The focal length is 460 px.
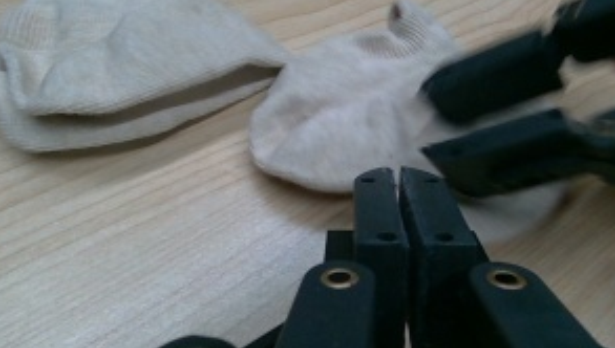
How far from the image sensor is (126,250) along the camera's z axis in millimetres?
130

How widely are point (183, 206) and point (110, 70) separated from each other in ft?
0.15

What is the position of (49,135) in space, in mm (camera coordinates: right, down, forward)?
(-73, -11, 136)

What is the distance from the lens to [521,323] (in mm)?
56

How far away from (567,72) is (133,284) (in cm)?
19.2

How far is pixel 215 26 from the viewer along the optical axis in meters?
0.17

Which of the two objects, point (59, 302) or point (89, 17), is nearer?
point (59, 302)

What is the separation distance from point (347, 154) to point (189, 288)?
0.184ft

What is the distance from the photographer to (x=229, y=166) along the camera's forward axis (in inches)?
5.89

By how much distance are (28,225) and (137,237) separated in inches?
1.15

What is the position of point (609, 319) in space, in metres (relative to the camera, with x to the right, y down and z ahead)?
(0.090, 0.044, 0.126)

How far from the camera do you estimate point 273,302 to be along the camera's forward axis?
12.3 cm

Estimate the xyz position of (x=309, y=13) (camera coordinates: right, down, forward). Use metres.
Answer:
(0.001, -0.071, 0.204)

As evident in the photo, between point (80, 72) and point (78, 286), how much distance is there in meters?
0.06

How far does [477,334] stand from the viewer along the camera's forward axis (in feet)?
0.20

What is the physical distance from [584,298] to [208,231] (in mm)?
114

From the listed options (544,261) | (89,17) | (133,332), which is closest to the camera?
(133,332)

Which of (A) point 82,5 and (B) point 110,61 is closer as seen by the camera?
(B) point 110,61

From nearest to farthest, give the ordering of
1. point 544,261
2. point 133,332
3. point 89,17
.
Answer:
point 133,332 → point 544,261 → point 89,17

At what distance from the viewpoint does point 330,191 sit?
0.13 m

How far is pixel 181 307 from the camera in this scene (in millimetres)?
121

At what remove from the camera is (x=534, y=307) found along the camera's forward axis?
0.194 feet

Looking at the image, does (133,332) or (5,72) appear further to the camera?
(5,72)
